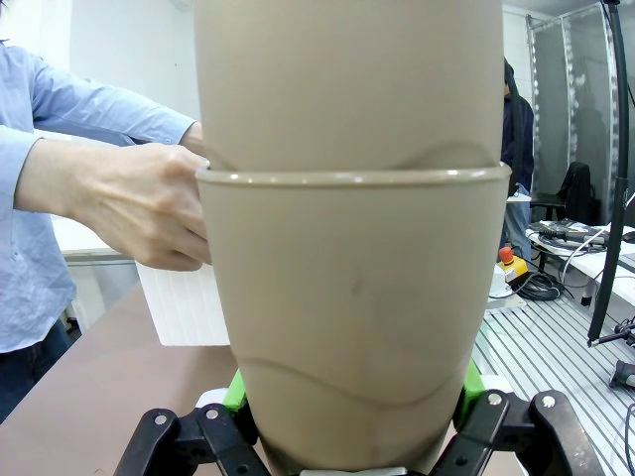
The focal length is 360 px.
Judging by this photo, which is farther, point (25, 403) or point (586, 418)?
point (586, 418)

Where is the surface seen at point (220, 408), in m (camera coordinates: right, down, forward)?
(-0.028, 0.047, 0.095)

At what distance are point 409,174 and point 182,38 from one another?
3.798 metres

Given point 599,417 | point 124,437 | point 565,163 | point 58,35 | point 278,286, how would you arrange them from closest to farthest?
point 278,286, point 124,437, point 599,417, point 58,35, point 565,163

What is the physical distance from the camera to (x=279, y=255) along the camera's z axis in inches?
2.53

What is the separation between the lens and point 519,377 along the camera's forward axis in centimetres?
57.1

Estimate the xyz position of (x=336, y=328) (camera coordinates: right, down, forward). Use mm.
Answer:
(3, 16, 67)

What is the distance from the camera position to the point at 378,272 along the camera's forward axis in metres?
0.063

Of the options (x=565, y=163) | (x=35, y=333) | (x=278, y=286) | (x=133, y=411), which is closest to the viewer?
(x=278, y=286)

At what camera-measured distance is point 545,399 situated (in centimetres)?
8.2

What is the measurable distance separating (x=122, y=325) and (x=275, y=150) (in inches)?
24.23

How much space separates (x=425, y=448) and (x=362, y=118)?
89 mm

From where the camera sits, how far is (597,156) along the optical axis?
100.00 inches

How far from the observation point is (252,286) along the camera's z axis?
7.0 cm

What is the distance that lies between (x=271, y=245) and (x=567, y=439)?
8.6cm

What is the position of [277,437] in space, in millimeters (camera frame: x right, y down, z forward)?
(-11, 53, 89)

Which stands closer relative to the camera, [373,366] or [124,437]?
[373,366]

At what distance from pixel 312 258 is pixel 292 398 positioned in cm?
3.7

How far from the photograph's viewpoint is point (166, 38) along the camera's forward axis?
2.635 m

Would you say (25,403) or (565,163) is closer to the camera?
(25,403)

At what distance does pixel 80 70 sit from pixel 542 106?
4394 millimetres

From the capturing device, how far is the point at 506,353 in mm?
648

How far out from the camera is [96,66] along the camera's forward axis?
1.707 metres
